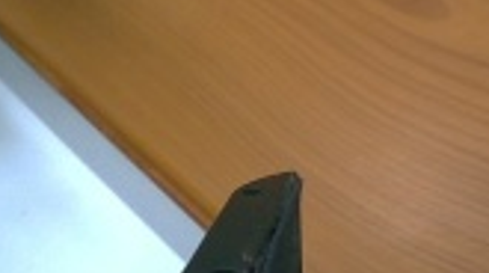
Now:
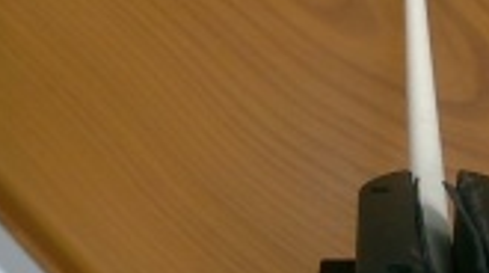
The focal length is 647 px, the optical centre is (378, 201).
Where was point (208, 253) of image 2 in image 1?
[313, 194]
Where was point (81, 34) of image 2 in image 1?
[197, 31]
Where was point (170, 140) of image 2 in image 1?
[275, 108]
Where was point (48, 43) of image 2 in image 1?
[171, 39]
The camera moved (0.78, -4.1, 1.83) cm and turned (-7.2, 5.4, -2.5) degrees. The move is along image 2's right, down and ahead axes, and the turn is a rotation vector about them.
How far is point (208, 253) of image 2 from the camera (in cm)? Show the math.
In image 1: (313, 194)
Lens distortion: small
Corrected for the turn = (313, 194) rotated by (7.2, -5.4, 2.5) degrees = (252, 107)
Parallax in y = 107 - 253 = -146 px
Pixels from centre = 107 - 201 = -94 px
Depth = (focal length * move down - pixels from centre * move ahead) / parallax = (647 * (-4.1) - (-94) * 1.83) / (-146) = (-2652.7 - (-172.02)) / (-146) = -2480.68 / (-146) = 17.0 cm
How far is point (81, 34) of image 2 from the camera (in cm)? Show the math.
In image 1: (197, 31)
Lens distortion: small
Corrected for the turn = (197, 31) rotated by (7.2, -5.4, 2.5) degrees = (130, -76)
Parallax in y = -76 - 34 = -110 px
Pixels from centre = -76 - 201 = -277 px
Depth = (focal length * move down - pixels from centre * move ahead) / parallax = (647 * (-4.1) - (-277) * 1.83) / (-110) = (-2652.7 - (-506.91)) / (-110) = -2145.79 / (-110) = 19.5 cm
